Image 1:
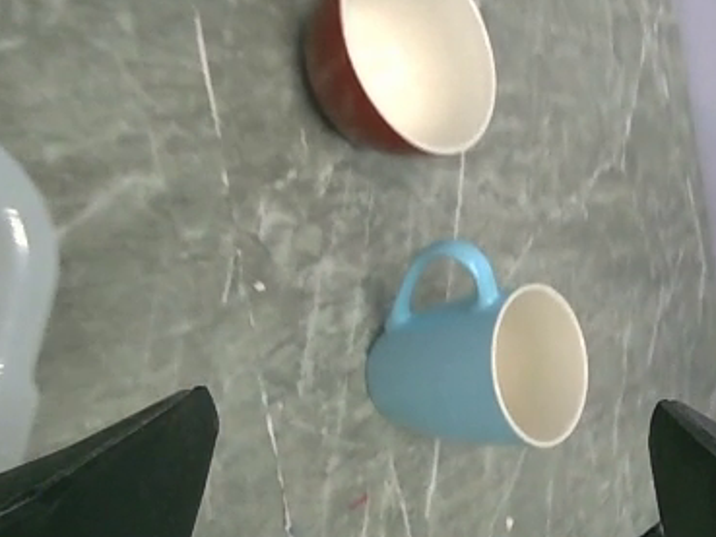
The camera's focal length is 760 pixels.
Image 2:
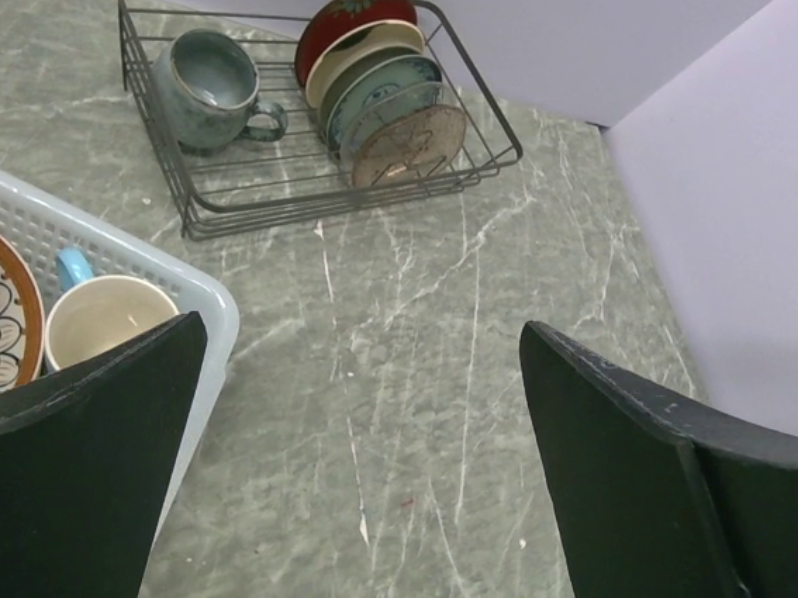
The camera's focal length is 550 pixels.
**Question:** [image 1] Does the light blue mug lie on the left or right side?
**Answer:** right

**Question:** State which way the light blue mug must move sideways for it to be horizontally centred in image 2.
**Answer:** right

